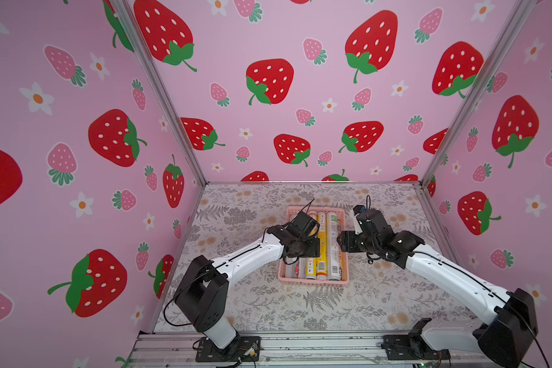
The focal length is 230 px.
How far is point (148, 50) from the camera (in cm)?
78.5
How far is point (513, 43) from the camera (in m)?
0.75
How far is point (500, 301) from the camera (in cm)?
42.2
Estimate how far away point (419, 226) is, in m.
1.06
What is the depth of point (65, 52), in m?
0.55
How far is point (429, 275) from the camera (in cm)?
50.9
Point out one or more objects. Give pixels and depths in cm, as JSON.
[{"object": "aluminium base rail frame", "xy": [360, 356], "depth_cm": 74.2}]
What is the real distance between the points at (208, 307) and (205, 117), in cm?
84.2
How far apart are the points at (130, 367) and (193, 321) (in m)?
0.52
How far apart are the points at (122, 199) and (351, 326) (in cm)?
85.1
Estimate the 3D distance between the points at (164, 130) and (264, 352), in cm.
90.8
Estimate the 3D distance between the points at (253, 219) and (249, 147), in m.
0.35
